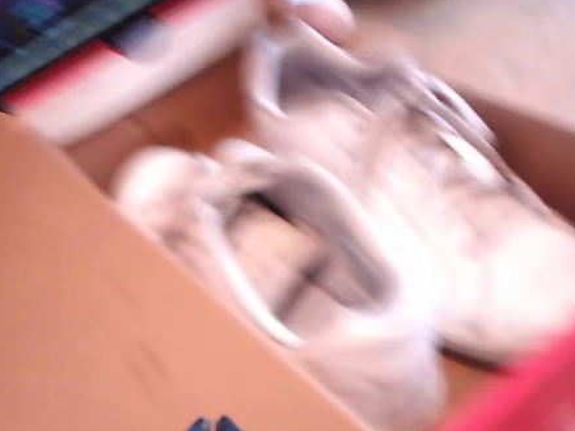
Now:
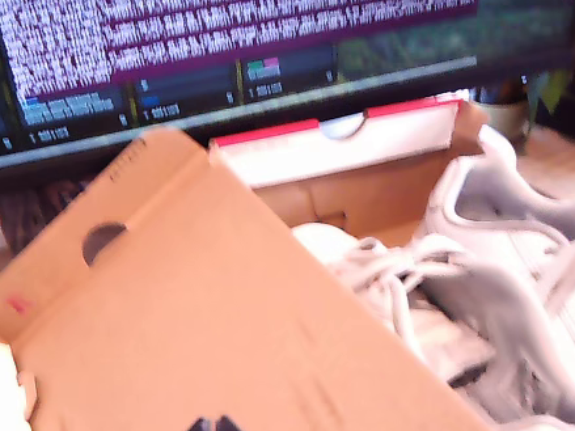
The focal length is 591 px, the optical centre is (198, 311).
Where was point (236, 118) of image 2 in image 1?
[35, 69]
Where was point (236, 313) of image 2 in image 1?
[70, 290]
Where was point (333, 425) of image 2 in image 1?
[162, 381]
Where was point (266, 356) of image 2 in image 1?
[101, 328]
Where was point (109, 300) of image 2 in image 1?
out of view
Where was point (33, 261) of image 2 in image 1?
out of view
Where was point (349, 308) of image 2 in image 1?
[155, 262]
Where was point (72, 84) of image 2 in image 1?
out of view
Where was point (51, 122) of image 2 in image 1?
out of view
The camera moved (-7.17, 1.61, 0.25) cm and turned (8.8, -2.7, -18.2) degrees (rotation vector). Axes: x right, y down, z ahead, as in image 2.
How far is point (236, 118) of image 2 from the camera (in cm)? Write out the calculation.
Same point in image 1: (35, 69)
Lens distortion: small
Corrected for the turn = (35, 69) rotated by (-8.8, 2.7, 18.2) degrees = (136, 138)
Shift in x = 136 - 236 = -100 px
Pixels from centre = 136 - 198 = -62 px
Depth = (focal length * move right - pixels from centre * move ahead) / shift = (591 * (-7.17) - (-62) * 0.25) / (-100) = (-4237.47 - (-15.5)) / (-100) = -4221.97 / (-100) = 42.2 cm
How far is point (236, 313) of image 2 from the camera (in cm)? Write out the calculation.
Same point in image 1: (70, 290)
Lens distortion: small
Corrected for the turn = (70, 290) rotated by (-8.8, 2.7, 18.2) degrees = (97, 345)
Shift in x = 97 - 236 = -139 px
Pixels from centre = 97 - 198 = -101 px
Depth = (focal length * move right - pixels from centre * move ahead) / shift = (591 * (-7.17) - (-101) * 0.25) / (-139) = (-4237.47 - (-25.25)) / (-139) = -4212.22 / (-139) = 30.3 cm
